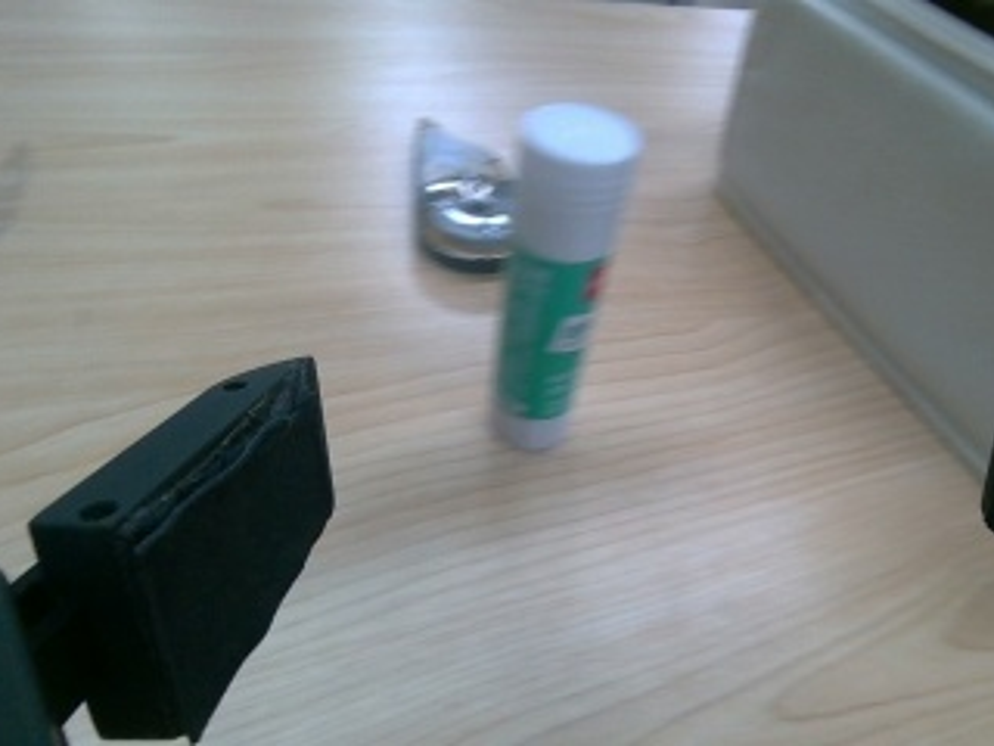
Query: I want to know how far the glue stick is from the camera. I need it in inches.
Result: Somewhere near 5.5 inches.
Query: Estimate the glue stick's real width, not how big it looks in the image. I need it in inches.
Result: Around 0.9 inches across.
